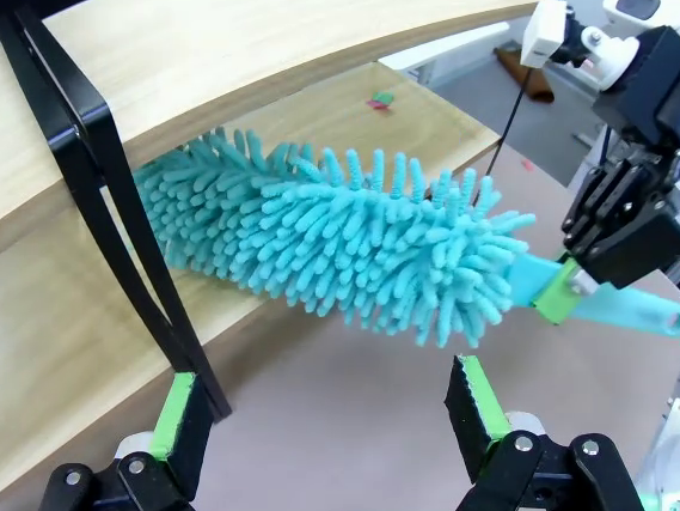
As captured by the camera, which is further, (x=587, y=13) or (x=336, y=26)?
(x=587, y=13)

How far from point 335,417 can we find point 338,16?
365 millimetres

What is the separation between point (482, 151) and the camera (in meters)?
0.449

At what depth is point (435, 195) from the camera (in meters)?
0.240

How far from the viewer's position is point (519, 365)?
0.477 metres

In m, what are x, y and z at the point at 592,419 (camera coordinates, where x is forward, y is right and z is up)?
(0.439, 0.309, -0.196)

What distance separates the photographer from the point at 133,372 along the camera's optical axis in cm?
27.0

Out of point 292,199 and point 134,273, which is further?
point 292,199

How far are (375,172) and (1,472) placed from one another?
0.330 m

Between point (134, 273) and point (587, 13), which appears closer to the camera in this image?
point (134, 273)

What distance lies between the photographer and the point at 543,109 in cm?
243.7

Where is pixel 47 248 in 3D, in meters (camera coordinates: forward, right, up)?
(0.326, -0.261, 0.008)

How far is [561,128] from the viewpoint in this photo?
234.5cm

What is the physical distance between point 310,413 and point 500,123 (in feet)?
7.335

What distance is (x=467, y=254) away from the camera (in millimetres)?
228

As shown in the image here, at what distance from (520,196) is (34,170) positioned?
25.71 inches

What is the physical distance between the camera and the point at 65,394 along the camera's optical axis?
25.3 centimetres
